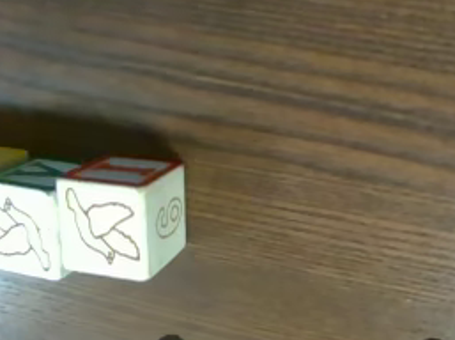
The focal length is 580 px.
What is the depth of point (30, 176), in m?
0.186
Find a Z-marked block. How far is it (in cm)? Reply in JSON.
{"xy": [121, 195], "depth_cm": 16.8}
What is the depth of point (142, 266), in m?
0.172
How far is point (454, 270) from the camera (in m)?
0.180
